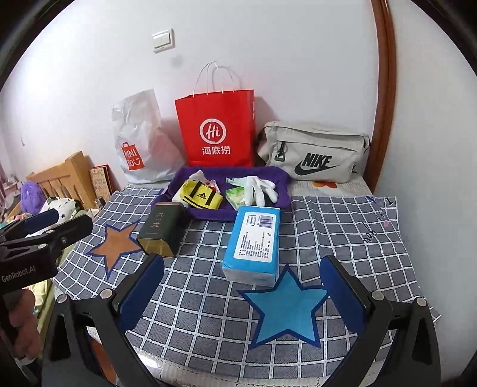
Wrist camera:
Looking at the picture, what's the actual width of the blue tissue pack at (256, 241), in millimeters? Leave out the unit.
91
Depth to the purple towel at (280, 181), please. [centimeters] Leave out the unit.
51.3
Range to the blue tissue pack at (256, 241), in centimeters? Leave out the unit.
32.2
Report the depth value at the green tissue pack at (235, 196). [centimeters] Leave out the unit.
47.3
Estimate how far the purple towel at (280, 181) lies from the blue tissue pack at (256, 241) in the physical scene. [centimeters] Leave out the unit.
24.5
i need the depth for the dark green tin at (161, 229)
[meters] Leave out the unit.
0.351
